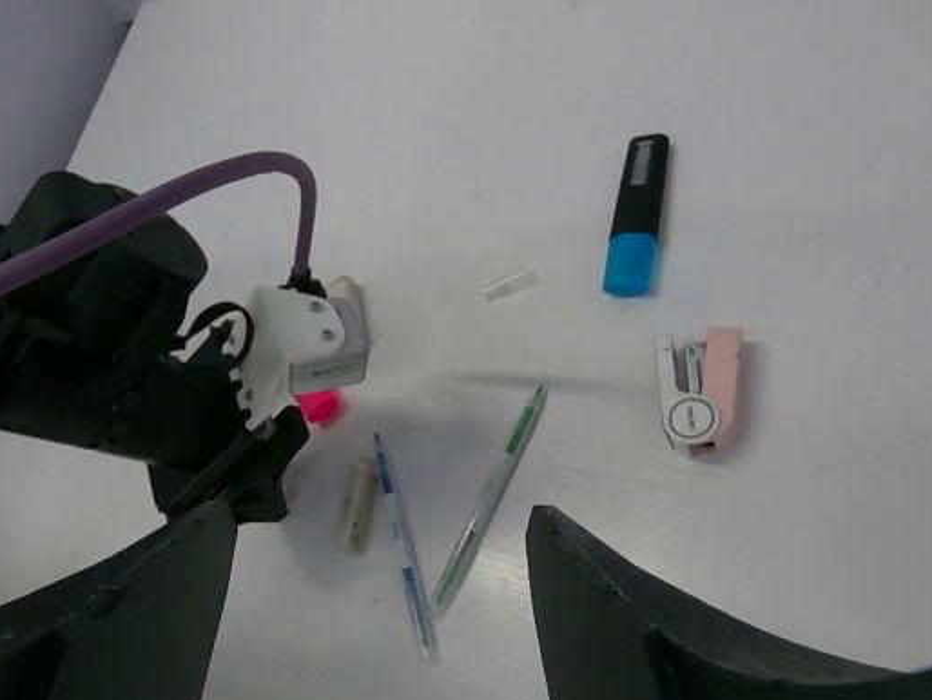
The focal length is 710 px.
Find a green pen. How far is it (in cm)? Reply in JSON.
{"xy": [490, 494], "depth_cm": 40.4}
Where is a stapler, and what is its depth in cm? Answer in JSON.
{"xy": [700, 381], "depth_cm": 35.1}
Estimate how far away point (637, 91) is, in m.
0.453
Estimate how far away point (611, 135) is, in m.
0.451
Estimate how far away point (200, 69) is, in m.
0.724
